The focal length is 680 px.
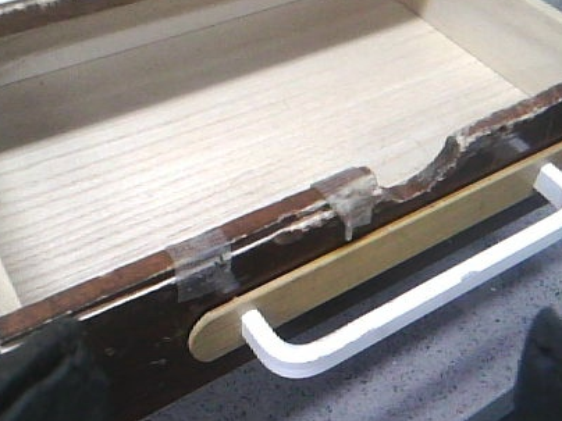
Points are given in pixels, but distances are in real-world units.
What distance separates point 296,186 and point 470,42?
0.548 feet

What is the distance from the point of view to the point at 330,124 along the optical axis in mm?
378

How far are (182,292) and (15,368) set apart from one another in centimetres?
14.2

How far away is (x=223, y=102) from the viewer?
1.289 feet

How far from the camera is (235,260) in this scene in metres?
0.232

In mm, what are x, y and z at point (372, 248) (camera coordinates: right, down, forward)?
(36, 15, 266)

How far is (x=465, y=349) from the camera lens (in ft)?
1.344

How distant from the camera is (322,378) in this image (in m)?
0.399

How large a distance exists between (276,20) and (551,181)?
224mm

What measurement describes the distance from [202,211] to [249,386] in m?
0.123

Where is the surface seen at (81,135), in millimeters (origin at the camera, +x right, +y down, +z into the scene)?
(-107, -40, 374)

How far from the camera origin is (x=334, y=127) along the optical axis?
1.235 feet

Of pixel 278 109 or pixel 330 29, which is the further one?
pixel 330 29

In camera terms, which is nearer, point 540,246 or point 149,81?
point 540,246

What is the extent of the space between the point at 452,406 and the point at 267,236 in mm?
206

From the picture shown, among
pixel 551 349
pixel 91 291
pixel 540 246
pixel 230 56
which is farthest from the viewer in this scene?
pixel 230 56

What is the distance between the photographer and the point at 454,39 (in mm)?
435

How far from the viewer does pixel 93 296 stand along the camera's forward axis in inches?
8.40

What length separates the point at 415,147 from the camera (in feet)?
1.184

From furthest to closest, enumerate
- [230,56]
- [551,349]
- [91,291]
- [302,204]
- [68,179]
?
[230,56] > [68,179] > [302,204] > [91,291] > [551,349]

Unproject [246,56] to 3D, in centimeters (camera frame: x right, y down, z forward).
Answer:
(-2.1, -9.5, 42.4)

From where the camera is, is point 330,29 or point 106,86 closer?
point 106,86

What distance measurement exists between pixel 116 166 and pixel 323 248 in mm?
149
